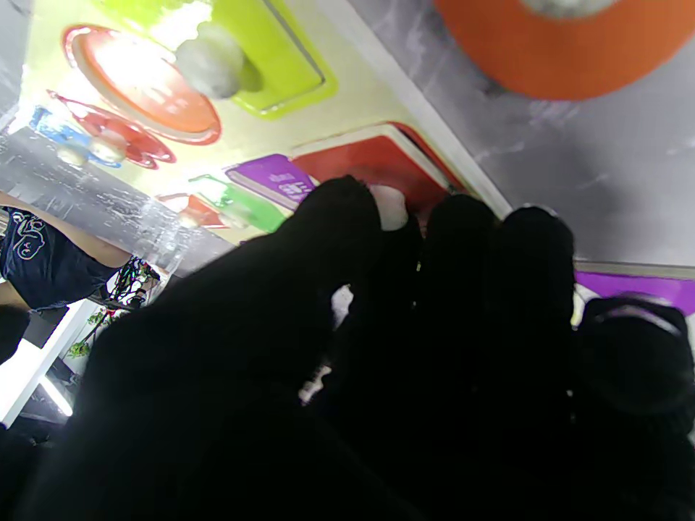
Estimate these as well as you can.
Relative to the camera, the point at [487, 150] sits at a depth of 0.087 m.
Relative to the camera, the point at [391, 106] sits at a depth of 0.085 m.
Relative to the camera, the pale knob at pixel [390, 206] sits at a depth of 0.113 m.
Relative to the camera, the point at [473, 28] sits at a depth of 0.060 m.
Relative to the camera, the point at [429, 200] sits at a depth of 0.112 m.
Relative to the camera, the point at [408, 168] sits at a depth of 0.103 m.
